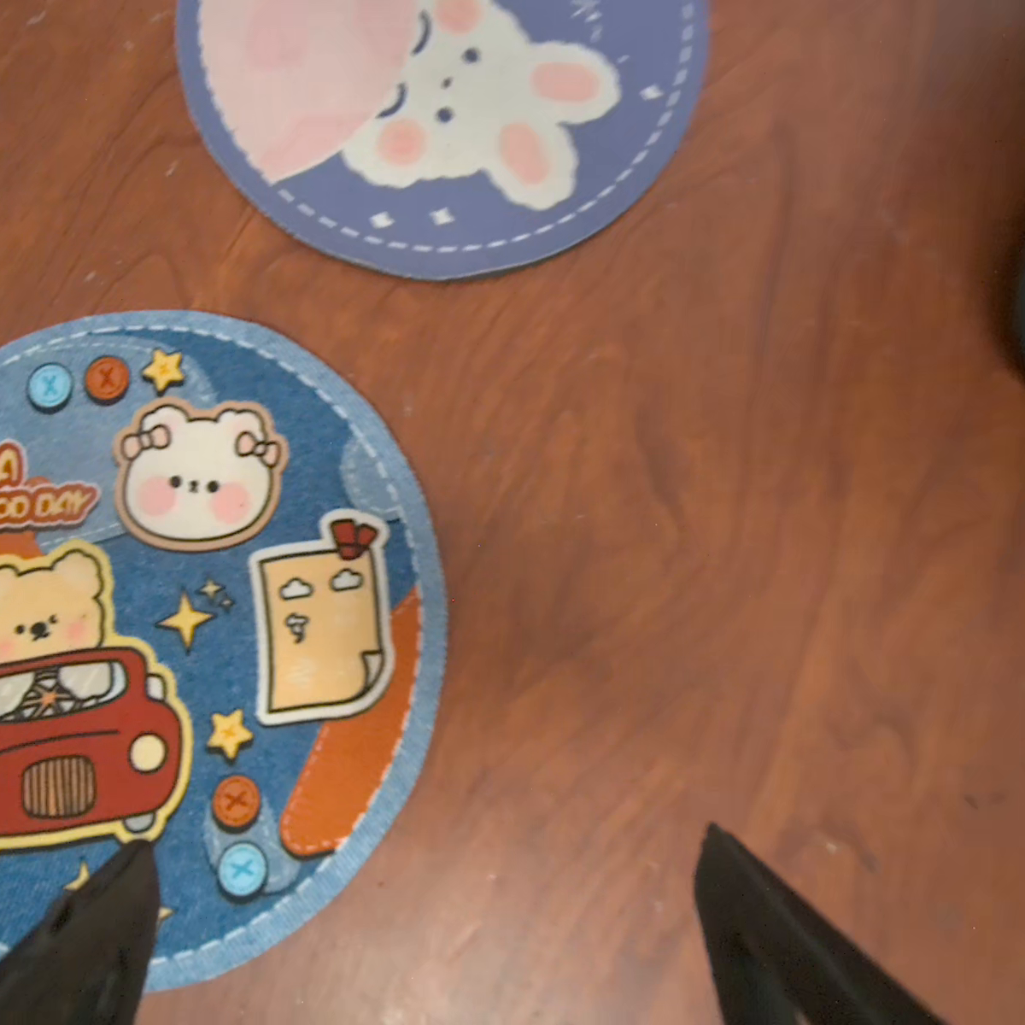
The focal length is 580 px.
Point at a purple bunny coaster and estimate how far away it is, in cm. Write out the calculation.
Location: (442, 137)
Opposite edges: (205, 140), (679, 140)
Size in the image = 679 - 205 = 474 px
Real size ~ 15.5 cm
Depth = focal length * real size / size in the image = 580 * 15.5 / 474 = 19.0 cm
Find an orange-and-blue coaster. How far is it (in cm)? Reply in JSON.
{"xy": [129, 613], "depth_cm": 16.8}
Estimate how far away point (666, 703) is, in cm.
16.7
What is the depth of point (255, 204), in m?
0.186
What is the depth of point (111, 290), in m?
0.184
